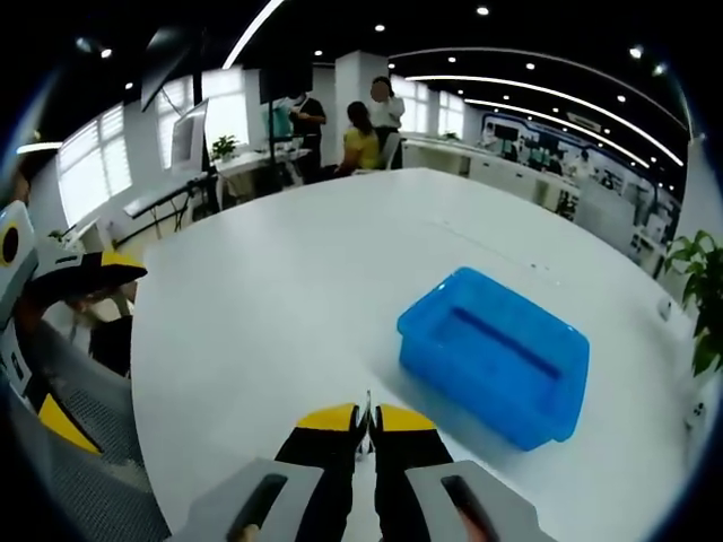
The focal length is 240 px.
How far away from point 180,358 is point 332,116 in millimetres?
4892

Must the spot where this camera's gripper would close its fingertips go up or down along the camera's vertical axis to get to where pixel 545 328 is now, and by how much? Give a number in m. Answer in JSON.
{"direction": "up", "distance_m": 0.021}

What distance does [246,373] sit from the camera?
0.199m

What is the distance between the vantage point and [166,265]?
0.356 meters

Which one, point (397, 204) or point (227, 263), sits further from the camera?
point (397, 204)

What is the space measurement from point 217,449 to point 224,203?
6.851 feet

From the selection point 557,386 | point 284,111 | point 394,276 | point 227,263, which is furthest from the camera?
point 284,111

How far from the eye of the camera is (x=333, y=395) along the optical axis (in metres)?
0.187

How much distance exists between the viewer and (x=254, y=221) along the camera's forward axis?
1.605 ft

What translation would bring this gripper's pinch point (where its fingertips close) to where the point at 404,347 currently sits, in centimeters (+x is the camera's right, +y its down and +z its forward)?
(3.0, -1.1, 7.1)

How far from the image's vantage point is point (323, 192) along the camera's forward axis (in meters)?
0.647

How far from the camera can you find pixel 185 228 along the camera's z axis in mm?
502

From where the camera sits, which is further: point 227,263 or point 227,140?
point 227,140

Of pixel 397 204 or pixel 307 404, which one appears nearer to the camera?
pixel 307 404

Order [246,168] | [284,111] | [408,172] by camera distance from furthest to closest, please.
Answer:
[246,168]
[284,111]
[408,172]

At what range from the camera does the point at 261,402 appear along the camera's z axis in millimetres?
177

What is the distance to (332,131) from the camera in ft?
12.709

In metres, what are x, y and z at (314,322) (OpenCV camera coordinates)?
(-0.054, 0.038, 0.255)

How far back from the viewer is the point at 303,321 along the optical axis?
256 mm

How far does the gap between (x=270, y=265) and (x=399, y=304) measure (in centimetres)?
20.1

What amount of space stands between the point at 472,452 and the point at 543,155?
5.371 m

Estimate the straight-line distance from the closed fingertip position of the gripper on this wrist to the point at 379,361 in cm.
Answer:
9.1

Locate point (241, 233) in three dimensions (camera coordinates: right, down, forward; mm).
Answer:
(-258, -115, 443)

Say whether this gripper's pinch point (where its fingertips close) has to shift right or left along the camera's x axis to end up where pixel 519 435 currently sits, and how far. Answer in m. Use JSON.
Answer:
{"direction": "right", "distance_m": 0.117}

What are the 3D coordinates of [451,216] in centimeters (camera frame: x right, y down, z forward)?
(20.1, -16.6, 51.1)

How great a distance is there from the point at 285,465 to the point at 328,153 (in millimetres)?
4904

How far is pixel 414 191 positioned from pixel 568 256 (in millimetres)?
472
